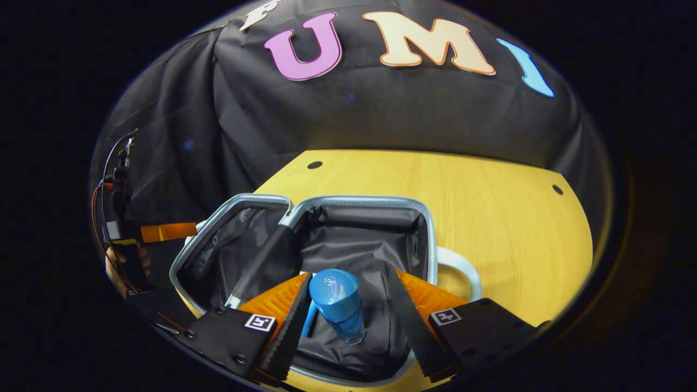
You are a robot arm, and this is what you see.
Work out how far the black cloth wall at pixel x=381, y=120 is from the camera's viewpoint. Answer in inches. Leave out the unit. 19.9
What is the depth value of the wooden table at pixel x=490, y=218 (inches)? Leave out the unit. 11.3
Which is the more distant of pixel x=290, y=207 and pixel x=220, y=124? pixel x=220, y=124
